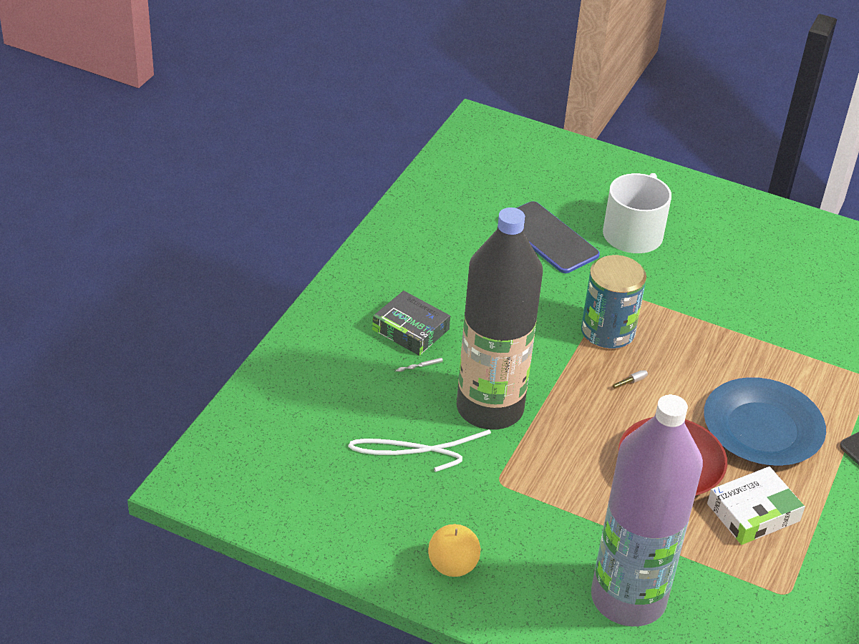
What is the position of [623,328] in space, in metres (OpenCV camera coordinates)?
(0.257, 0.009, 2.020)

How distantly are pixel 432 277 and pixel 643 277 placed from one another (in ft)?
1.027

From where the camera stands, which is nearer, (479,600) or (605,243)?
(479,600)

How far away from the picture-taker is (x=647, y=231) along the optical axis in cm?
217.6

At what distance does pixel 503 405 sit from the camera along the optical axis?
6.230 feet

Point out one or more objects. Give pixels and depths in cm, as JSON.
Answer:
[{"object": "bottle", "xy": [647, 517], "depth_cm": 158.8}]

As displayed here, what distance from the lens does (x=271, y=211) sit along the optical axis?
3.211 m

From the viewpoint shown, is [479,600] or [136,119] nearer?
[479,600]

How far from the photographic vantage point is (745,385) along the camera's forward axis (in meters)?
1.991

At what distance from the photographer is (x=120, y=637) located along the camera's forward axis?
7.870ft

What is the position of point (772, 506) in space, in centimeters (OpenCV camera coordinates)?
(41.0, 22.0, 181.7)

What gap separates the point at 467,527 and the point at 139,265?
57.09 inches

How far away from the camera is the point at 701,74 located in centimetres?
369.0

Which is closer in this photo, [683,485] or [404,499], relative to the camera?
[683,485]

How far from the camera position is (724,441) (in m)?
1.913

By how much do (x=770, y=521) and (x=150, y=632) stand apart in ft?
3.512

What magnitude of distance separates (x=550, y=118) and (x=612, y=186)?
1.359 meters

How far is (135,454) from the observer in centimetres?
268.6
